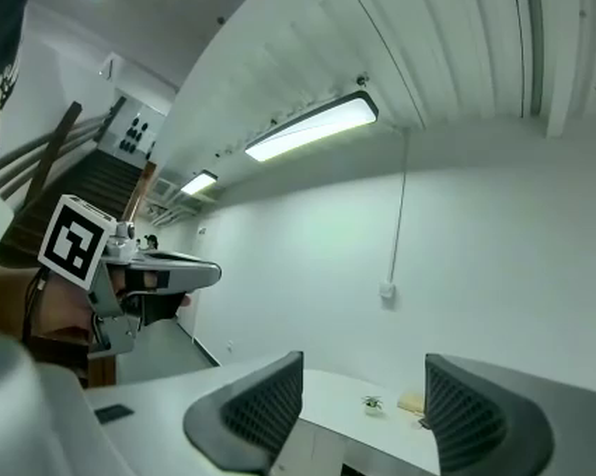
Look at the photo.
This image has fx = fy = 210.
Range to pixel [211, 156] in m? Reply in plain English.
Depth: 2.75 metres.
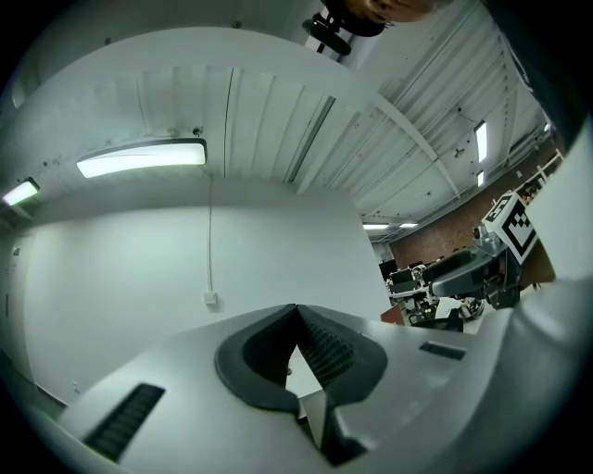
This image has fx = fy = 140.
Range to pixel [321, 305] in m? Reply in plain English.
Depth: 1.25 metres.
